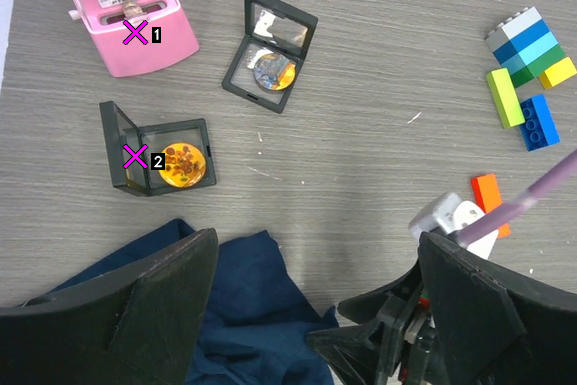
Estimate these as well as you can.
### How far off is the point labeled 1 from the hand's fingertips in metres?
0.275 m.

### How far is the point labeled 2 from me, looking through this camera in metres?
0.327 m.

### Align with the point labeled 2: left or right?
Left.

